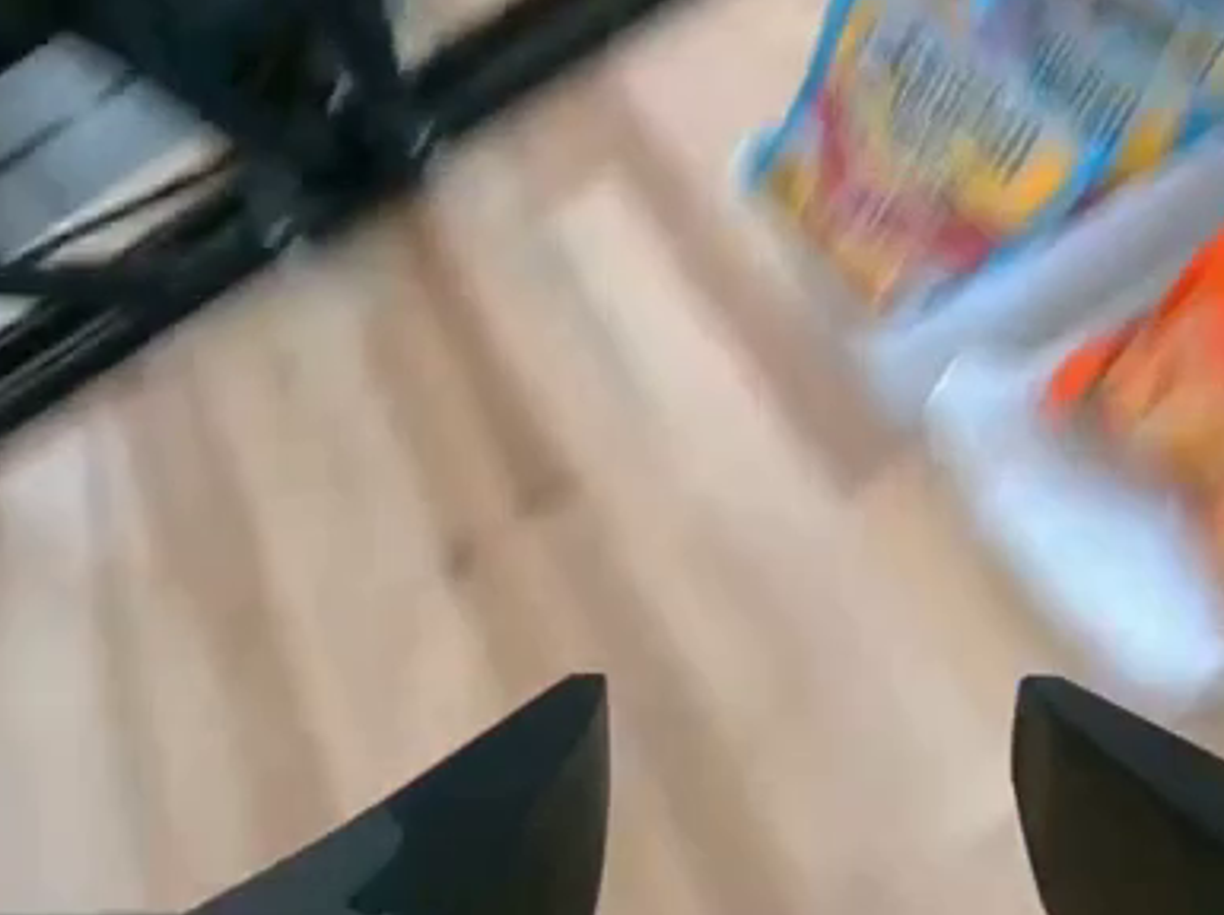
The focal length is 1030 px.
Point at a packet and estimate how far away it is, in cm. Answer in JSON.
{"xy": [923, 163], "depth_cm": 39.4}
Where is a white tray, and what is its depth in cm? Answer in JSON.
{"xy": [1085, 528], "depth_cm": 41.4}
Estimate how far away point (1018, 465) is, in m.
0.421
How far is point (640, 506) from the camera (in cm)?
49.1
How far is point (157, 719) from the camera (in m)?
0.521
